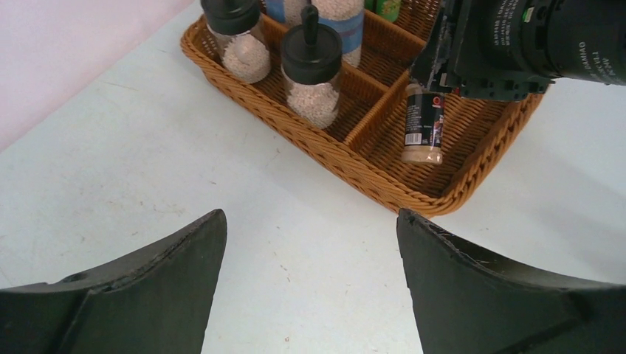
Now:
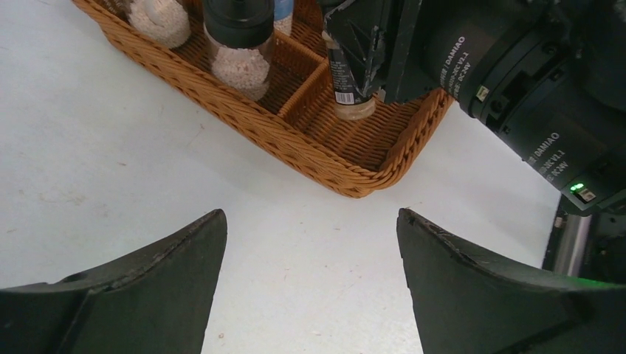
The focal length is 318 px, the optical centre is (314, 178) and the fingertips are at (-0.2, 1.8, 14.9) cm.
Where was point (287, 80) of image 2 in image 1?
[355, 106]
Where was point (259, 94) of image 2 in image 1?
[328, 121]
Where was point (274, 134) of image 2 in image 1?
[340, 160]
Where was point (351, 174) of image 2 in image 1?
[410, 199]
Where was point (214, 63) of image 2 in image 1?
[289, 95]
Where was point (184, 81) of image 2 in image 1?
[264, 112]
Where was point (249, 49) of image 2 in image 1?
[319, 84]
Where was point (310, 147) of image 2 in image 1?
[372, 173]
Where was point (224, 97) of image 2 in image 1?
[296, 127]
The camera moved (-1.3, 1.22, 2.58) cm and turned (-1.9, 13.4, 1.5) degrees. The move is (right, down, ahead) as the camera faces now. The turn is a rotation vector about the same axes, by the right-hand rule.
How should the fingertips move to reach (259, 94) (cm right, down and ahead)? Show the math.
In image 1: (328, 121)
Lens distortion: small
Without the rotation = (328, 121) rotated by (1.9, -13.4, -1.5) degrees = (251, 110)
Shift in y = 110 - 94 = 16 px
Pixels from centre = 110 - 178 = -68 px
Depth = (focal length × move down - pixels from centre × move ahead) / shift = (318 × 1.22 - (-68) × 2.58) / 16 = (387.96 - (-175.44)) / 16 = 563.4 / 16 = 35.2 cm
Right of the camera = (x - centre x) × depth / focal length = (259 - 314) × 35.2 / 318 = -6.1 cm
Down from the camera = (y - centre y) × depth / focal length = (94 - 178) × 35.2 / 318 = -9.3 cm
Offset = (right, down, depth) - fingertips = (-6.1, -9.3, 35.2) - (-0.2, 1.8, 14.9) = (-5.9, -11.1, 20.3) cm
Between the fingers? no
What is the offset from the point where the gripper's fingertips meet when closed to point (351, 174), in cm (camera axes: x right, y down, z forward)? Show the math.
In image 1: (410, 199)
Lens distortion: small, but the point shifts too little to triangulate reliably
Depth ≈ 28.1 cm
Right of the camera = (x - centre x) × depth / focal length = (351 - 314) × 28.1 / 318 = 3.3 cm
Down from the camera = (y - centre y) × depth / focal length = (174 - 178) × 28.1 / 318 = -0.4 cm
Offset = (right, down, depth) - fingertips = (3.3, -0.4, 28.1) - (-0.2, 1.8, 14.9) = (3.5, -2.2, 13.2) cm
Between the fingers? no
